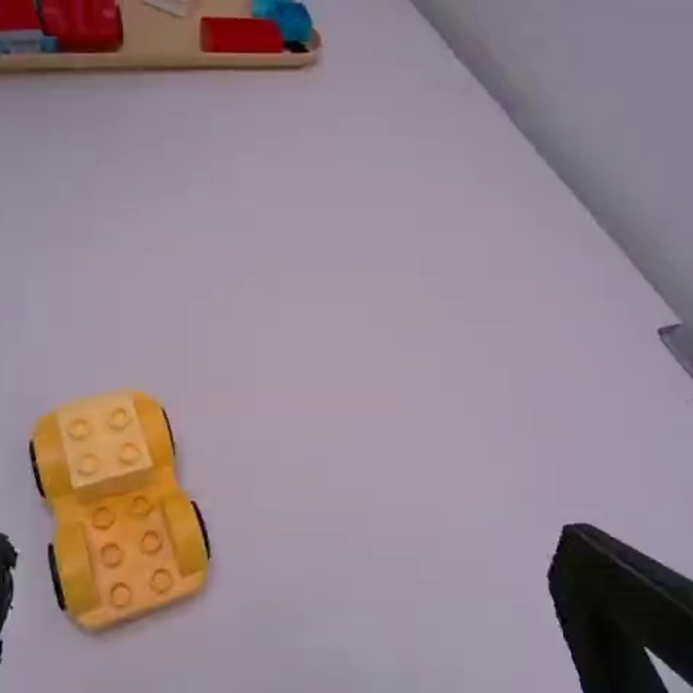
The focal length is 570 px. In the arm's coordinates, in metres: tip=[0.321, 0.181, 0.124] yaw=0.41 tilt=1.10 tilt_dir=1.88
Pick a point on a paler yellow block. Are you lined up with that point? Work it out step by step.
Paler yellow block: at (130, 547)
Spot straight below the gripper: (207, 681)
Offset right in the image ≈ -0.037 m
Offset up in the image ≈ 0.045 m
Image right, in the arm's axes = (cos(yaw), sin(yaw)) = (cos(0.41), sin(0.41)) = (0.917, 0.399)
Image up, in the arm's axes = (-sin(yaw), cos(yaw)) = (-0.399, 0.917)
Move = offset right × image right + offset up × image up = -0.037 × (0.917, 0.399) + 0.045 × (-0.399, 0.917) = (-0.052, 0.027) m
Goal = tip + move = (0.321, 0.181) + (-0.052, 0.027) = (0.269, 0.208) m
Length of the move = √((-0.052)² + 0.027²) = 0.059 m
Lined up (within 0.02 m)? 0.059 ≥ 0.02, so no
